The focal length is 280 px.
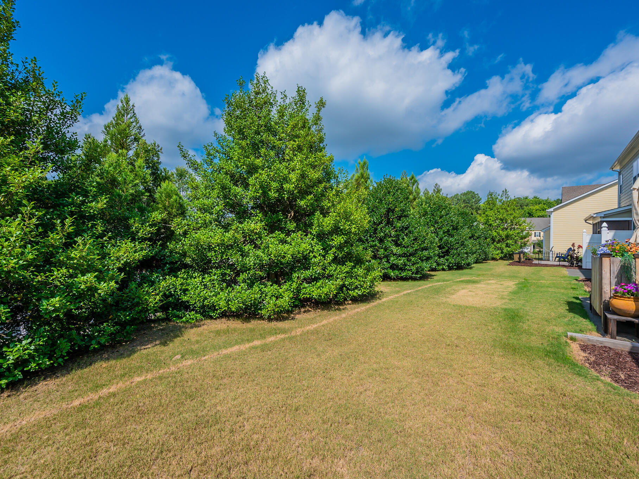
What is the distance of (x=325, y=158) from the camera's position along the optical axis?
8.60 metres

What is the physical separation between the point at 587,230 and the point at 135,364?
29392 millimetres

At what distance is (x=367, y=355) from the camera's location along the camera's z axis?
496 centimetres

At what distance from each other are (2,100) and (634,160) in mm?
23052

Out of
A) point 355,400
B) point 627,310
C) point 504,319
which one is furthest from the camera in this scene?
point 504,319

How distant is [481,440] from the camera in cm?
277

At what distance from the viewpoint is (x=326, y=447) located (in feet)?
8.96

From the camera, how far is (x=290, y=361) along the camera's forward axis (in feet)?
15.6

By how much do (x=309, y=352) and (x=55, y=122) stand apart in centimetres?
633

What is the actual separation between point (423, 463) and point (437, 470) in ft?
0.41

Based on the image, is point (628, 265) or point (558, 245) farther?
point (558, 245)

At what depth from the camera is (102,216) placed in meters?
5.98

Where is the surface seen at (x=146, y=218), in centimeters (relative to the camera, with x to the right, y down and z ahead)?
(-415, -52, 685)

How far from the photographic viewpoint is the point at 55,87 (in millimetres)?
5210

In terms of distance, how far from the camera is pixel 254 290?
22.9ft

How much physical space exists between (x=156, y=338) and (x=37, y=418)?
9.03 feet

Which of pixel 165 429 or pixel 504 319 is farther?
pixel 504 319

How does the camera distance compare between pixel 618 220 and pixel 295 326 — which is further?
pixel 618 220

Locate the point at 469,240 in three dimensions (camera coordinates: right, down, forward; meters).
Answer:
(10.67, 0.07, 20.16)

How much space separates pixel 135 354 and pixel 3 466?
262 centimetres

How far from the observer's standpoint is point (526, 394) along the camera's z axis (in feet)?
11.6

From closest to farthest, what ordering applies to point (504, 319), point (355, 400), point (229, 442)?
point (229, 442) → point (355, 400) → point (504, 319)

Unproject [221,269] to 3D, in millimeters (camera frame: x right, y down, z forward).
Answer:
(-2556, 775, 7418)
